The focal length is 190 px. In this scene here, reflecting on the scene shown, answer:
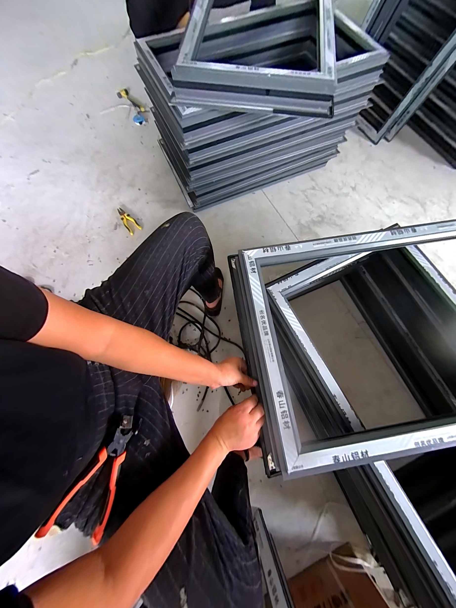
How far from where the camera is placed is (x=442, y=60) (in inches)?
37.16

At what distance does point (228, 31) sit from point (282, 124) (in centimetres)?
47.2

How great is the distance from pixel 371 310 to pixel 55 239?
5.374 feet

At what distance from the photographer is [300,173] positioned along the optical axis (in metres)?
1.157

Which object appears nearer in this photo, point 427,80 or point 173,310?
point 173,310

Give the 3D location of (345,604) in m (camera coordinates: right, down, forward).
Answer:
(0.345, 0.879, 0.561)

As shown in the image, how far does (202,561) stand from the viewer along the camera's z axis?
0.306 meters

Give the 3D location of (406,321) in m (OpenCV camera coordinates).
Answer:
(0.711, 0.069, 0.764)

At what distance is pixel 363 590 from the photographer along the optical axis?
568mm

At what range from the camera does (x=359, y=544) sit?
2.320 ft

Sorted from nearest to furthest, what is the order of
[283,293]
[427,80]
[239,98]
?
[283,293] < [239,98] < [427,80]

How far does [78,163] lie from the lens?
114.3 cm

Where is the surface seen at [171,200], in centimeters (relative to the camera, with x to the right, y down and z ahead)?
(-33.1, -60.9, 112.5)

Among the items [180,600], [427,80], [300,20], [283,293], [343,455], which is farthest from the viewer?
[427,80]

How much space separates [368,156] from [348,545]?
1.944m

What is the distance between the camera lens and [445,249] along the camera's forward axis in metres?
1.026

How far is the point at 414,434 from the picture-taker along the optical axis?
1.245 feet

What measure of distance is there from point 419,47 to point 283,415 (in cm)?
235.7

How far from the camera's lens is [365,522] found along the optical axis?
23.27 inches

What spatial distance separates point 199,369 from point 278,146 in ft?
3.529

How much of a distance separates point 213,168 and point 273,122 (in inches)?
11.37

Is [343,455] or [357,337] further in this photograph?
[357,337]

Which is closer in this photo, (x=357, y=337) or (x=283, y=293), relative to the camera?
(x=283, y=293)
